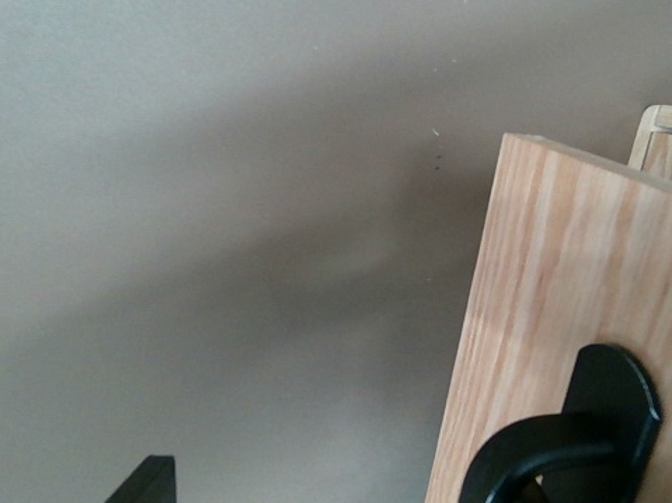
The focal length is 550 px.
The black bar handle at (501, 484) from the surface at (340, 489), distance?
~341 mm
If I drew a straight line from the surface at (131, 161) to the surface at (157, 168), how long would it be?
~14 mm
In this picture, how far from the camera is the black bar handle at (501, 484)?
~127 mm
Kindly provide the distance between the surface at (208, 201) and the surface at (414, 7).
~166 mm
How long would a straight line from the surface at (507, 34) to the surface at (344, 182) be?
~137 mm
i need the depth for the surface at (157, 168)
~319 mm
